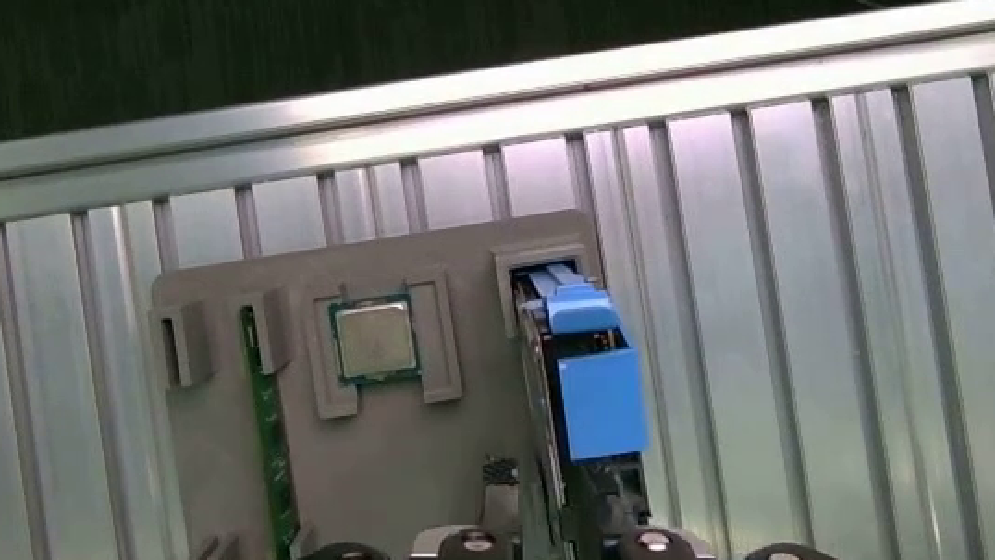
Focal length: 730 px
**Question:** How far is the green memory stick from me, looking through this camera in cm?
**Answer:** 31.5 cm.

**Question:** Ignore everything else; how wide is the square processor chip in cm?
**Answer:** 3.6 cm.

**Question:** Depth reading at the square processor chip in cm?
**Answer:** 32.2 cm.

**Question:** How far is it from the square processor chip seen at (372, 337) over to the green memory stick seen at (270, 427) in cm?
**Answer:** 5.8 cm.

